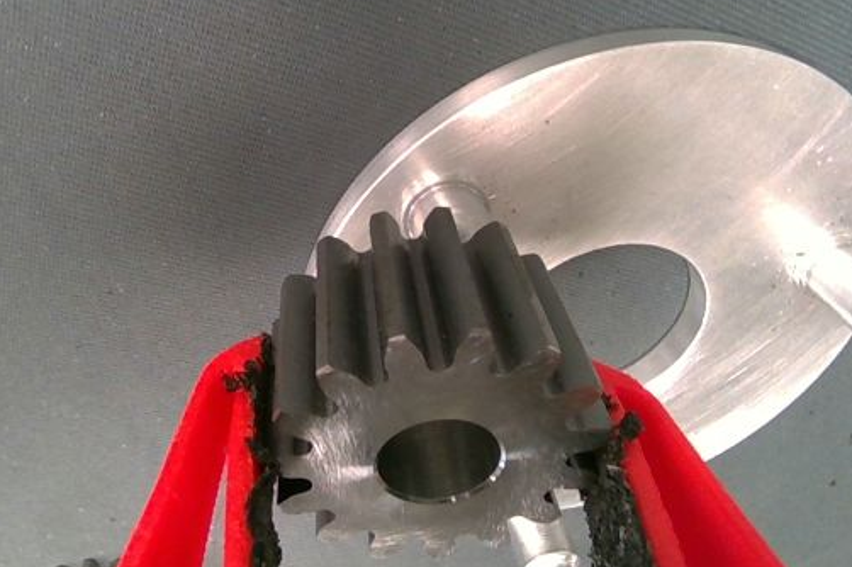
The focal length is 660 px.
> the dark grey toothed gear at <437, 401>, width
~3.6 cm.
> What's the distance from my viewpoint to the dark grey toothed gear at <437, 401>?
~7.3 cm.
